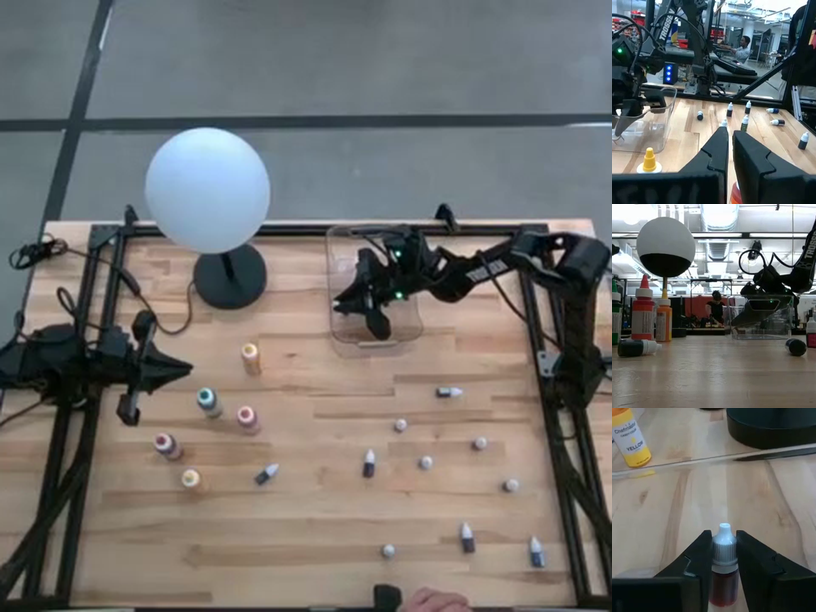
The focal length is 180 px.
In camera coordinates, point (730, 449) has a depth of 239 mm.
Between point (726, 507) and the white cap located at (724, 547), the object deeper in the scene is point (726, 507).
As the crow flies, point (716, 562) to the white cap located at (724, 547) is 10 mm.
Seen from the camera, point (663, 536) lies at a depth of 163 mm.
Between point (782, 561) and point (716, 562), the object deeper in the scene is point (716, 562).
